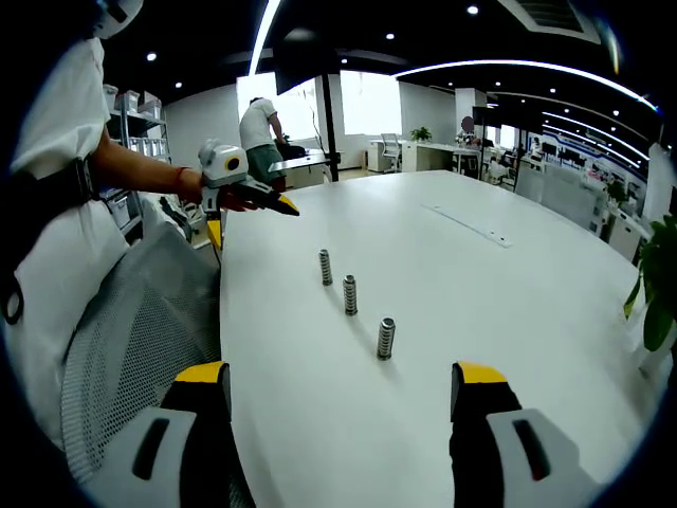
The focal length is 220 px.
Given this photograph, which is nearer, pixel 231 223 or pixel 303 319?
pixel 303 319

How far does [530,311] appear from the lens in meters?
0.248

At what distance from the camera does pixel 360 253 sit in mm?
422

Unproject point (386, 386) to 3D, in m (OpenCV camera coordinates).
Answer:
(0.045, 0.127, 0.201)

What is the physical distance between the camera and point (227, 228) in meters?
0.600

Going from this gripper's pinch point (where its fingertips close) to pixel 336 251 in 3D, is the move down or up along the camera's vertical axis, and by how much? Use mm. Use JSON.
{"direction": "up", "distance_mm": 84}

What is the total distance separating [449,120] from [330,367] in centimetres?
721.0

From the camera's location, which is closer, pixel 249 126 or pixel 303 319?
pixel 303 319

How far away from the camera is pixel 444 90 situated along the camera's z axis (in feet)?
14.863

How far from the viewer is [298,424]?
0.557ft

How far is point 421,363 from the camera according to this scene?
220 millimetres

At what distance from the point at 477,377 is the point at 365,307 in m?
0.225

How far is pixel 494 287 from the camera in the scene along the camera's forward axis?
1.004ft

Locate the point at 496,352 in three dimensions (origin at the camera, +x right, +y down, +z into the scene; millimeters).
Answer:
(189, 110, 209)

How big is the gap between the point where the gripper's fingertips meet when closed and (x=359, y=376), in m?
0.108

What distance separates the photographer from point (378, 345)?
23.3 cm

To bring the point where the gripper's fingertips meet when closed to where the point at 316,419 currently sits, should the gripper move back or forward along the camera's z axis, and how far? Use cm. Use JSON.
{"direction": "forward", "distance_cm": 5.0}

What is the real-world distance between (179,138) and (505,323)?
5233 millimetres

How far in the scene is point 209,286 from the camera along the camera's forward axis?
361mm

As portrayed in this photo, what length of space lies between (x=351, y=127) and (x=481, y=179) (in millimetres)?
3058

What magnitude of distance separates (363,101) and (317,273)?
5411 millimetres

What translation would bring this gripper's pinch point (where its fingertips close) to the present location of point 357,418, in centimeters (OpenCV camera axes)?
(1.0, 8.6, 4.9)

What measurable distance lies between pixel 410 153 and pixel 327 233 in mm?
3830

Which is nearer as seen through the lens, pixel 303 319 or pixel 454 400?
pixel 454 400

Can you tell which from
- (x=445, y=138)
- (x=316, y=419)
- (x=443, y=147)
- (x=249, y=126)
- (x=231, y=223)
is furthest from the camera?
(x=445, y=138)

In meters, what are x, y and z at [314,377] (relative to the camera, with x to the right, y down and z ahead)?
(-0.030, 0.123, 0.217)

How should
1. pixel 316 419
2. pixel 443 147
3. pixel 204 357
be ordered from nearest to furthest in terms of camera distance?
1. pixel 316 419
2. pixel 204 357
3. pixel 443 147
